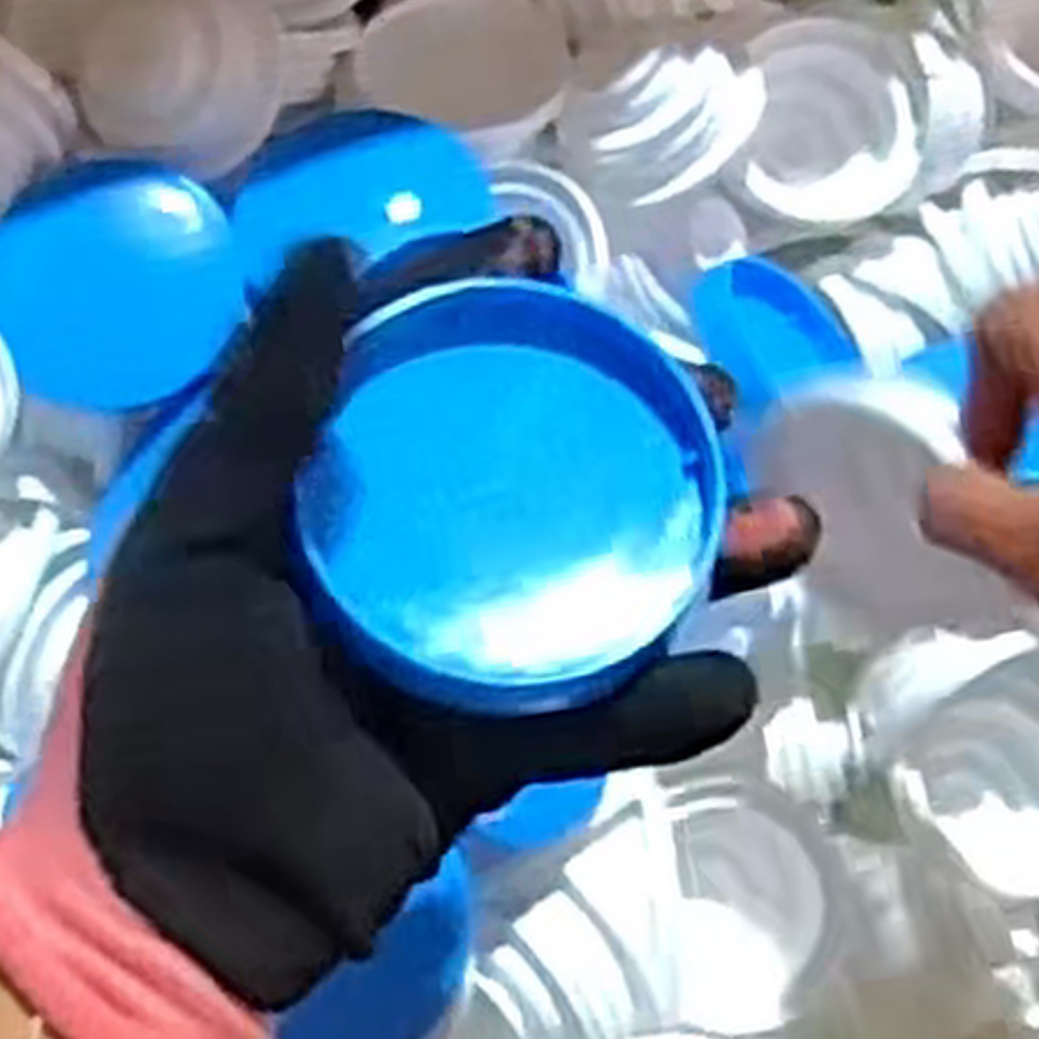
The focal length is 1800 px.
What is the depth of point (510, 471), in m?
0.329
